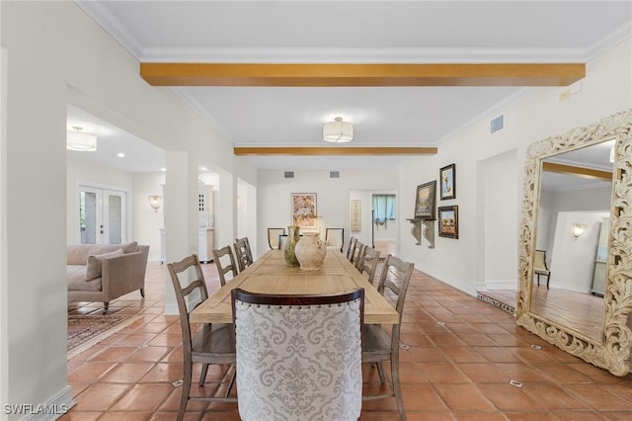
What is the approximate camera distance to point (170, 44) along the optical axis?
2502 millimetres

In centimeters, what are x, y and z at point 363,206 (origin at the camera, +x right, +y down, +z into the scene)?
(172, -16, 1141)

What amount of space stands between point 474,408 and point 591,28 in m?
2.75

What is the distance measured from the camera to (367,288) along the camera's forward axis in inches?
78.7

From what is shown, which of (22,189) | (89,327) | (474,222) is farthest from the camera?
(474,222)

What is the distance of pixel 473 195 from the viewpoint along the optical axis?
4520mm

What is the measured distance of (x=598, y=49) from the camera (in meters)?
2.52

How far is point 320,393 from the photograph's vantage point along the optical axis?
1.25 metres

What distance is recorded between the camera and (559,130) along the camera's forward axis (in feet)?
9.66

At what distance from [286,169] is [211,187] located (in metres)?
1.99

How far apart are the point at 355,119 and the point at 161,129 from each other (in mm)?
2400

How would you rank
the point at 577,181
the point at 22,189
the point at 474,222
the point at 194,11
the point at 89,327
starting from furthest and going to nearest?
the point at 474,222 > the point at 89,327 > the point at 577,181 > the point at 194,11 > the point at 22,189

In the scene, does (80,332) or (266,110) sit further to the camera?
(266,110)

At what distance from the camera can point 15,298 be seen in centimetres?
156

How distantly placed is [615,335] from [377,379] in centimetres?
176

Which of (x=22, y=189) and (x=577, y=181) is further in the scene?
(x=577, y=181)

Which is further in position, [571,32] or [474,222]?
[474,222]

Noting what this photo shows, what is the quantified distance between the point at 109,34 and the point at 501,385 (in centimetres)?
368

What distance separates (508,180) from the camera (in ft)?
14.8

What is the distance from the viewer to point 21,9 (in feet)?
5.19

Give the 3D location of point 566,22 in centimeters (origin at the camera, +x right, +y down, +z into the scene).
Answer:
(176, -132, 223)

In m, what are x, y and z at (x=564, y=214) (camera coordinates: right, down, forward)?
(2.26, 0.04, 2.89)

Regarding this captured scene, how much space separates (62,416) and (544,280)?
12.8 ft
